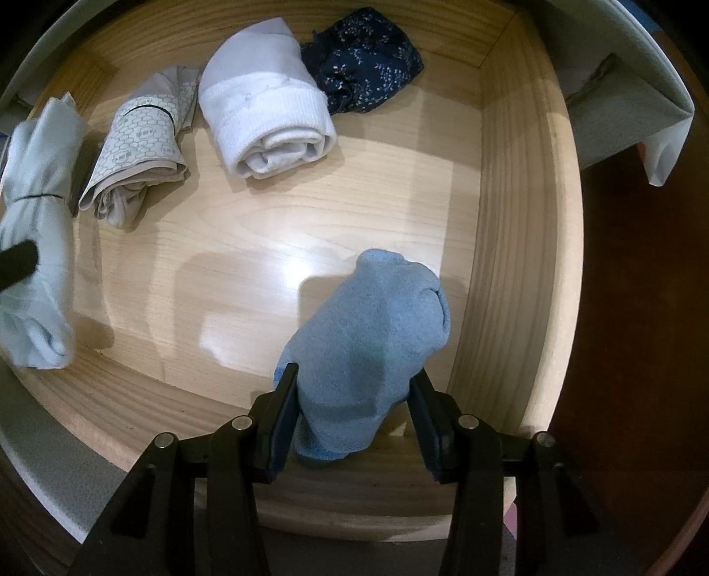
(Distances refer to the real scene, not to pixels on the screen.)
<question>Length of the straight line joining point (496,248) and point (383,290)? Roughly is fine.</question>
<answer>Somewhere around 0.07 m.</answer>
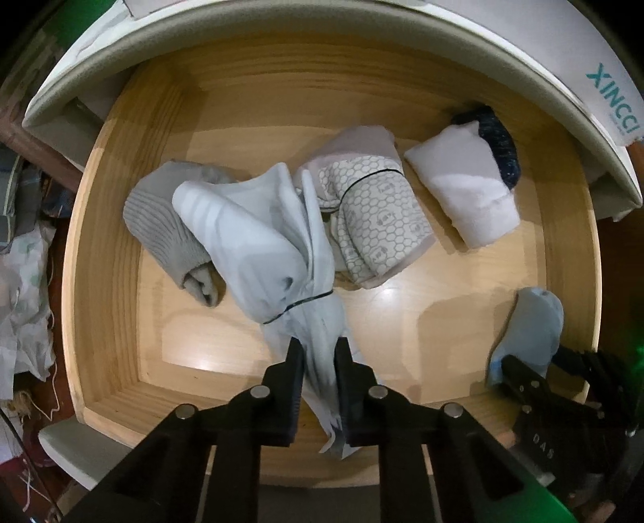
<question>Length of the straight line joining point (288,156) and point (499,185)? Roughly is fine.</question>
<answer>Somewhere around 0.16 m.</answer>
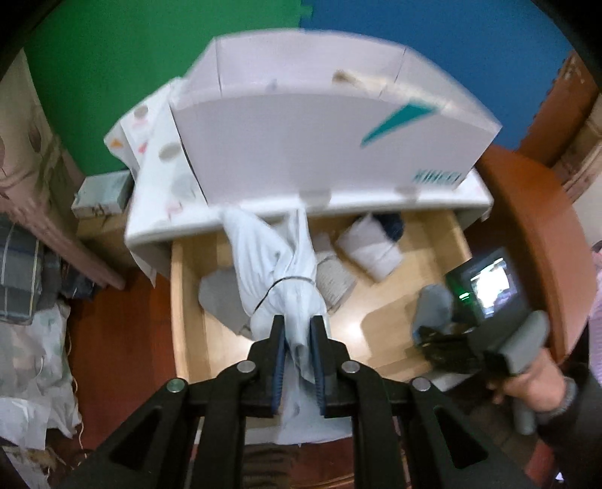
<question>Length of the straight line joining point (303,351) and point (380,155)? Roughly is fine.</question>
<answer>Somewhere around 0.17 m.</answer>
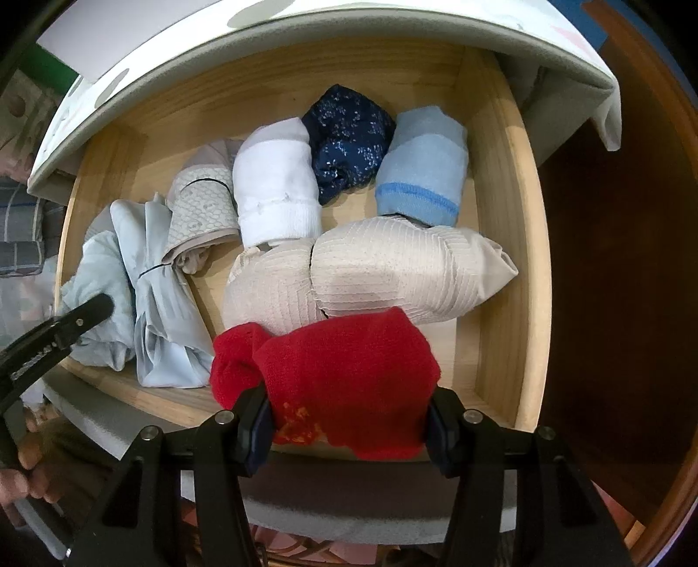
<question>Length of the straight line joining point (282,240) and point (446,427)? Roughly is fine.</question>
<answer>Somewhere around 0.13 m.</answer>
